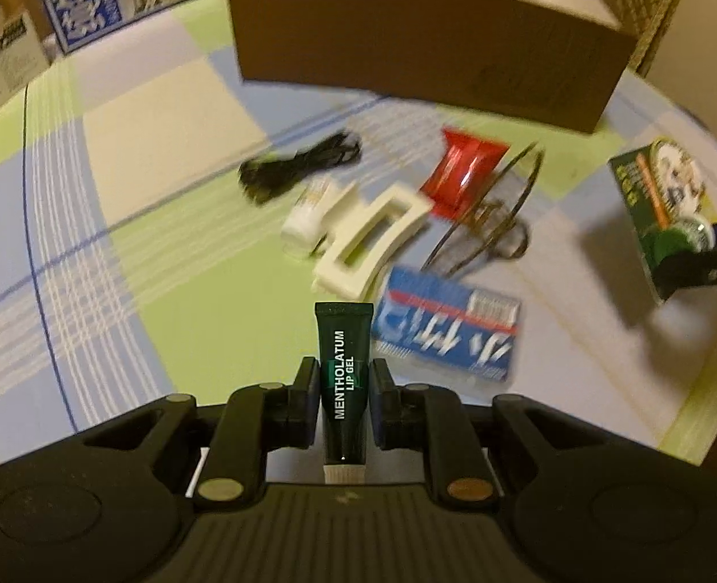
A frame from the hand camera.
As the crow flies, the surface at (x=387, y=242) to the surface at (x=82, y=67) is 46.1 cm.
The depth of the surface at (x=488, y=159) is 26.8 cm.
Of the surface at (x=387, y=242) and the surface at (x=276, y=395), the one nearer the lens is the surface at (x=276, y=395).
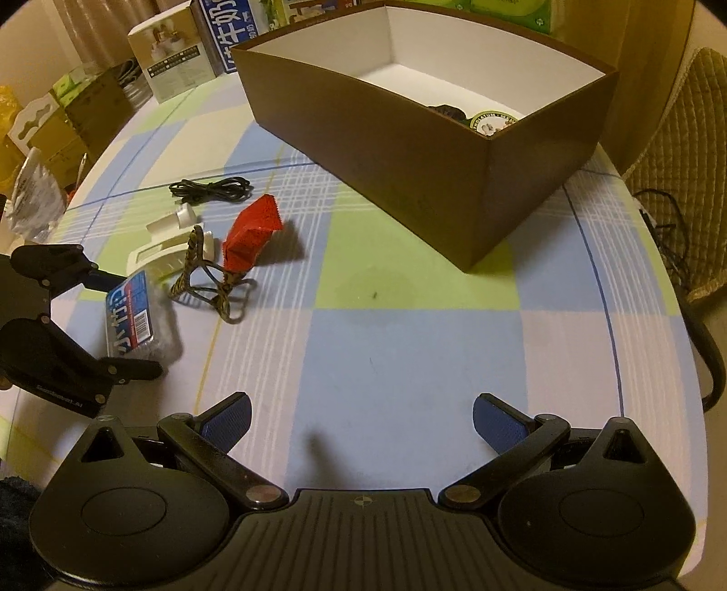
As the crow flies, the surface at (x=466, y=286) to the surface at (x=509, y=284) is 3.5 cm.
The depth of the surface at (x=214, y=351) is 25.3 cm.
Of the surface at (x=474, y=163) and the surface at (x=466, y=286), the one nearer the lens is the surface at (x=474, y=163).
